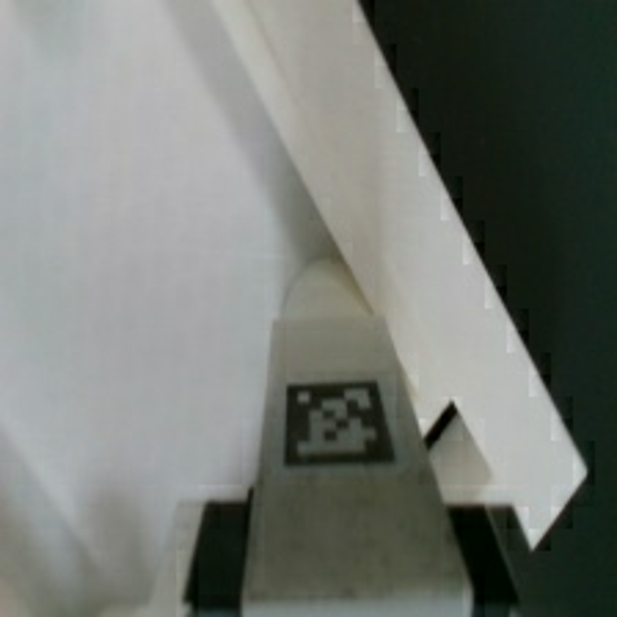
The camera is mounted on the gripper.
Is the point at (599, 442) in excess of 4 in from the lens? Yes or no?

Yes

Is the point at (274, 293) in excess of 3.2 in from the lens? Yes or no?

Yes

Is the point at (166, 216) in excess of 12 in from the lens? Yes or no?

No

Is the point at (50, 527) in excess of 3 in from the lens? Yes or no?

Yes

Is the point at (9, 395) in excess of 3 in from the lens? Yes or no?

Yes

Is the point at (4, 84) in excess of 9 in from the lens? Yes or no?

No

